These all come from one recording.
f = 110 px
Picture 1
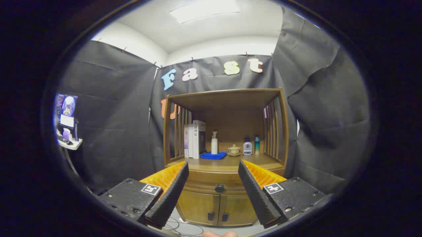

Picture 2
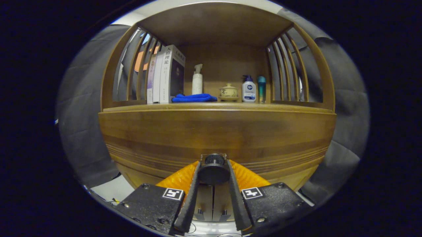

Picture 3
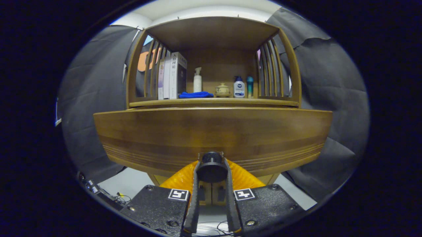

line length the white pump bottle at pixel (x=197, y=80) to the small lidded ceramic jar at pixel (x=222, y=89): 147 mm
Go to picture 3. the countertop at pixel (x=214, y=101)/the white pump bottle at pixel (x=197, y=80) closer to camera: the countertop
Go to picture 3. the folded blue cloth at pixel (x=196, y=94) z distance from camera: 442 mm
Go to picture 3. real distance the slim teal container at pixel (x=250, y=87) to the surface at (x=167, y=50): 542 mm
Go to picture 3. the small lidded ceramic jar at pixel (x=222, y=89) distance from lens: 496 mm
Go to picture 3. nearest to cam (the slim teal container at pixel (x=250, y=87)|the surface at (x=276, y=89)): the surface at (x=276, y=89)
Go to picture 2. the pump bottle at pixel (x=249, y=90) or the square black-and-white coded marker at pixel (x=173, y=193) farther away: the pump bottle
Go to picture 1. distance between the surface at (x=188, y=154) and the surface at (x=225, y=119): 377 mm
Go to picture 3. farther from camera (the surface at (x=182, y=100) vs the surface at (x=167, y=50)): the surface at (x=167, y=50)
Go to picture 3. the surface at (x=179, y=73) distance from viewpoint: 433 mm
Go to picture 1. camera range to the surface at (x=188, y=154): 609 mm
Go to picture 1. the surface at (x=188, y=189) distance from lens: 360 mm
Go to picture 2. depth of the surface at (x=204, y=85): 453 mm
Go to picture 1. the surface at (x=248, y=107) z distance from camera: 673 mm
